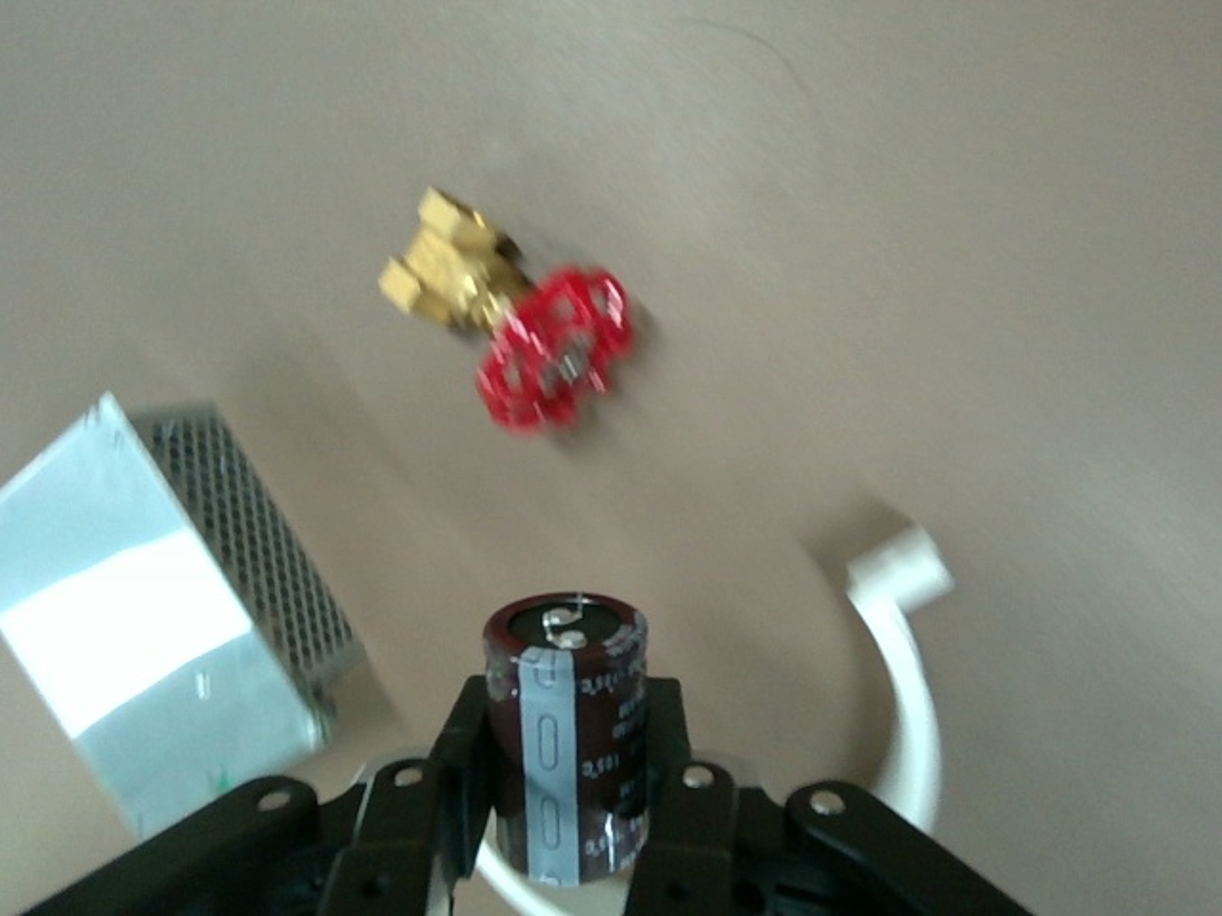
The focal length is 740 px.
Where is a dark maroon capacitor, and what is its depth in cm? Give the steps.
Position in the image: (568, 733)
Opposite edges: (498, 742), (645, 737)
Span in pixels = √((645 − 498)² + (742 − 737)²) = 147 px
Actual span ≈ 2.6 cm
Depth = focal length × actual span / span in pixels = 740 × 2.6 / 147 = 13.1 cm
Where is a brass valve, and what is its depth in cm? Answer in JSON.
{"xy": [512, 331], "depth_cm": 18.6}
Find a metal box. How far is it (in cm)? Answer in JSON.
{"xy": [163, 611], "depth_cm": 24.1}
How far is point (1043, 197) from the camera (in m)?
0.195
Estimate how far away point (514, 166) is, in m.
0.226
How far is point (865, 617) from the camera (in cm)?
21.2
